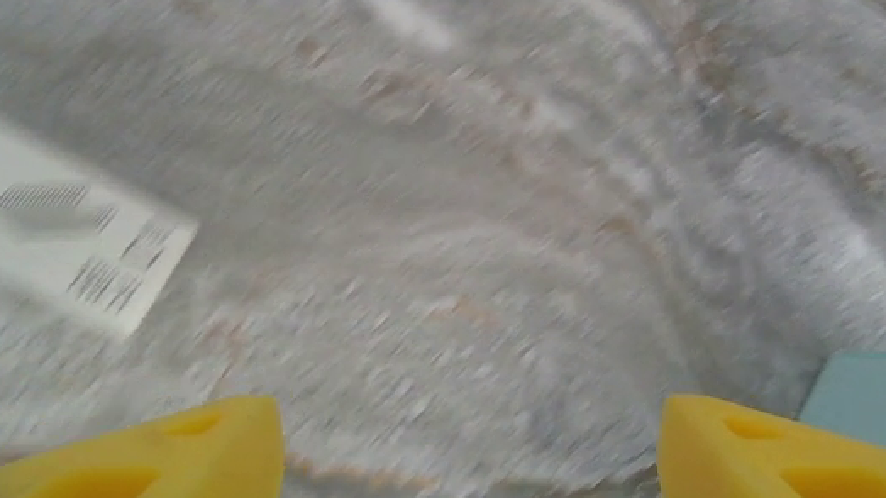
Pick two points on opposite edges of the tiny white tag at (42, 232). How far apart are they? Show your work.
True span: about 3.1 cm
Edges: (15, 286), (80, 162)
Span in the image = sqrt((80 - 15)^2 + (286 - 162)^2) = 140 px
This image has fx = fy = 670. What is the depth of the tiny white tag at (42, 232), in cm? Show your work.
Depth = focal length * true span / span in the image = 670 * 3.1 / 140 = 14.8 cm
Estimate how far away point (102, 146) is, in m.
0.173
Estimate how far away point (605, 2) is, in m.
0.243
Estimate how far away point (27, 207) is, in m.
0.151
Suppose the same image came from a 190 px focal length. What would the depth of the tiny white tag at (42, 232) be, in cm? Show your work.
Depth = focal length * true span / span in the image = 190 * 3.1 / 140 = 4.2 cm
